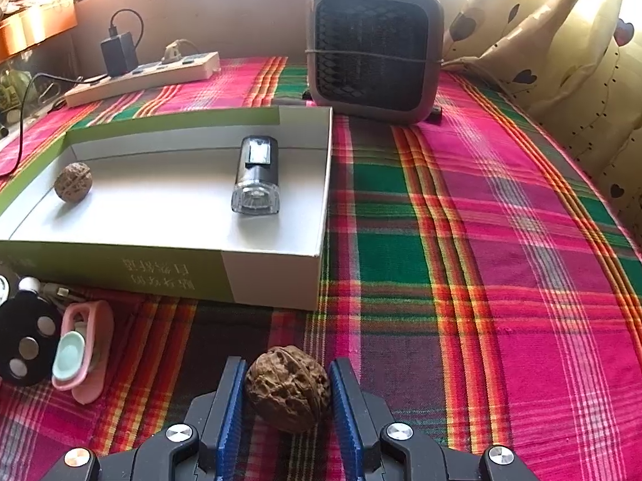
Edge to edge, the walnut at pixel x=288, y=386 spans 2.9cm.
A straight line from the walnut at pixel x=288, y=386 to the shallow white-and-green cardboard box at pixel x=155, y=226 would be 13.8cm long.
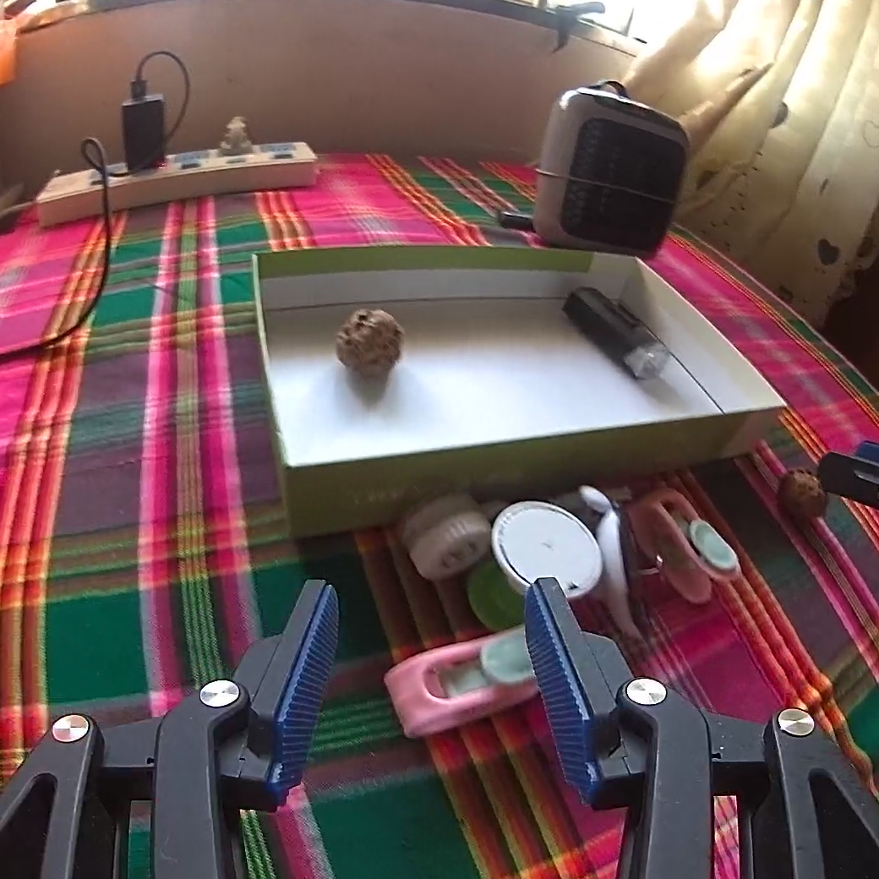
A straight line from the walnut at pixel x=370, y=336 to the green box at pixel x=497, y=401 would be 6.4cm long.
